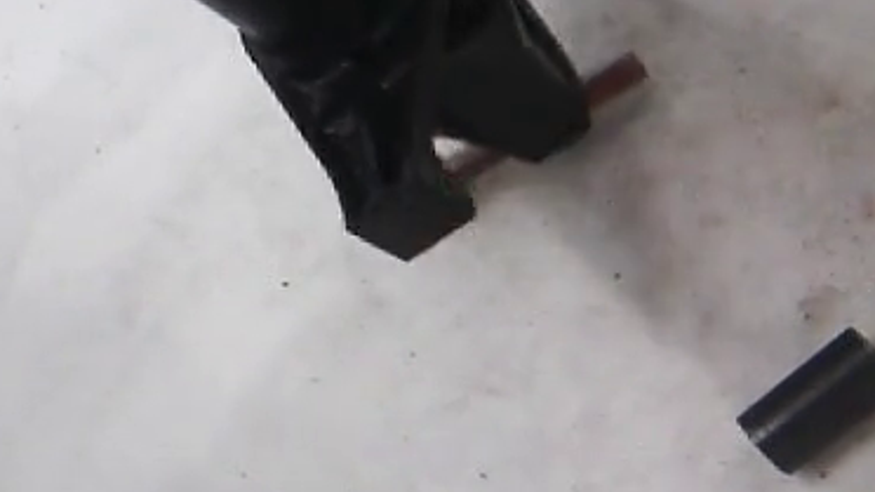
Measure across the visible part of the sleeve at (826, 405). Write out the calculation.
True size ≈ 1.7 cm
Edges: (797, 370), (848, 432)
Apparent size = √((848 - 797)² + (432 - 370)²) = 80 px
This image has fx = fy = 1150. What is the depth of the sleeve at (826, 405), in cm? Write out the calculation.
Depth = focal length × true size / apparent size = 1150 × 1.7 / 80 = 24.4 cm
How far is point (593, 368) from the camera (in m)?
0.312
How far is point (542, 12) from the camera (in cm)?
34.7
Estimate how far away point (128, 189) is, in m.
0.439
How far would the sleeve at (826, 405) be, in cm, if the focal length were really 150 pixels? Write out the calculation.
Depth = focal length × true size / apparent size = 150 × 1.7 / 80 = 3.2 cm
